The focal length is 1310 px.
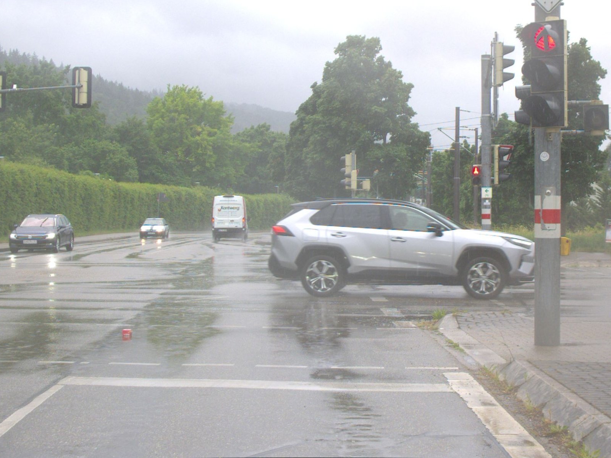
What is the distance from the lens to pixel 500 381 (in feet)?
37.5

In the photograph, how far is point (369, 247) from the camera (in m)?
21.9

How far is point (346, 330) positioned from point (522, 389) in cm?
1125

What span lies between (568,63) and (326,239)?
30.7 m

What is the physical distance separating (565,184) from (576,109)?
3.00 m

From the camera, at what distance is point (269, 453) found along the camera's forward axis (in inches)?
324

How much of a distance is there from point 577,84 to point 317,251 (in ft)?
102

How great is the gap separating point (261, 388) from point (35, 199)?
60.2 meters

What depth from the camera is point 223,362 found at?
1303 centimetres

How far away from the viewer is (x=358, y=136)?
59128 mm

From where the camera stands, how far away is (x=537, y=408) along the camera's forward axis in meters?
9.62

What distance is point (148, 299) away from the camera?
21830 millimetres

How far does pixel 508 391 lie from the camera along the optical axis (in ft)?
35.3

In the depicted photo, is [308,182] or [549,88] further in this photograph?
[308,182]

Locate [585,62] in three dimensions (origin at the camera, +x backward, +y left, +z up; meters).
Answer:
(-50.29, -10.77, 6.35)

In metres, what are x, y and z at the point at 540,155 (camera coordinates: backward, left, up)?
(-51.83, -9.31, 2.88)

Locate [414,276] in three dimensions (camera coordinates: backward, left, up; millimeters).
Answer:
(-21874, -1830, -789)

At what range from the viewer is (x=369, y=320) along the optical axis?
21979 millimetres

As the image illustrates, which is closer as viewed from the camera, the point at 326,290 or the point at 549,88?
the point at 326,290

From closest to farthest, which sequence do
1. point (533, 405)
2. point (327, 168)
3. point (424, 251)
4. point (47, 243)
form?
point (533, 405) → point (424, 251) → point (47, 243) → point (327, 168)

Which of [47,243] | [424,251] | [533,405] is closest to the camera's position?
[533,405]

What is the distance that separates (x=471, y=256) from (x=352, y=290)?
6.79 ft

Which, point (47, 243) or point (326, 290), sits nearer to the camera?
point (326, 290)
